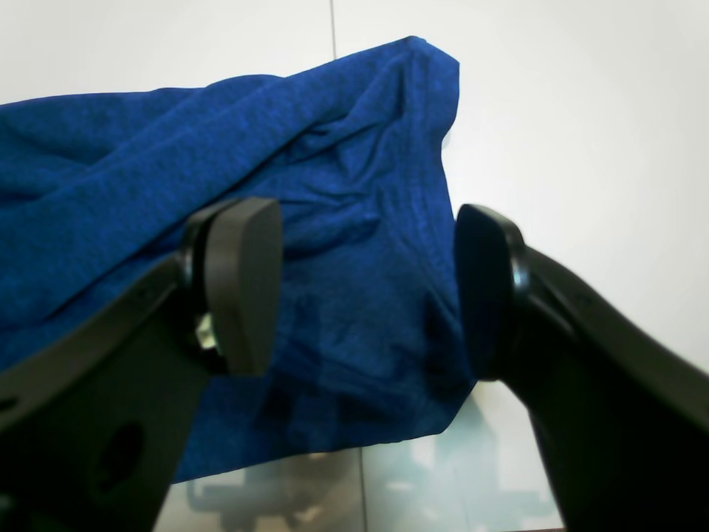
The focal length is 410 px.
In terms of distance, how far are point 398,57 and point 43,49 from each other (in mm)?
192

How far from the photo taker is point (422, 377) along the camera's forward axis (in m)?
0.208

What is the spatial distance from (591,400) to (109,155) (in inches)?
8.59

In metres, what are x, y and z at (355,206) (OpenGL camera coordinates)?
(0.001, 0.031, -0.209)

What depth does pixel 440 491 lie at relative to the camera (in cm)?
21.0

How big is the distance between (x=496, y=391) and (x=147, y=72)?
253mm

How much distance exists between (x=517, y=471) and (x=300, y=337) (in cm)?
13.4

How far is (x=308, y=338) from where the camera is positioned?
0.687 ft

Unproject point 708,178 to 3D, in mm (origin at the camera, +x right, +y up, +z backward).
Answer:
(193, 48, -215)

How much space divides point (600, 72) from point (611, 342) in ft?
0.717

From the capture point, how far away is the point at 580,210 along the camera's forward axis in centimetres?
21.5

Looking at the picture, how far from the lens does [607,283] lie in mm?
213

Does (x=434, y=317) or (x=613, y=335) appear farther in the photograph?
(x=434, y=317)

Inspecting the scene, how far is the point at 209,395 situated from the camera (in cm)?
20.9

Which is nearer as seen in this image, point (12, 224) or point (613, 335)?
point (613, 335)

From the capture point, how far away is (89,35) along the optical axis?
221 mm

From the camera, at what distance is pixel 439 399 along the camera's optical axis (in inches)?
8.17

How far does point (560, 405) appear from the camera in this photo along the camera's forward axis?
0.230 ft

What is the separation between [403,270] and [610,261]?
11.2cm

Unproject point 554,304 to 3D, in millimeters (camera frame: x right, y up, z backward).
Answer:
(36, -7, -72)
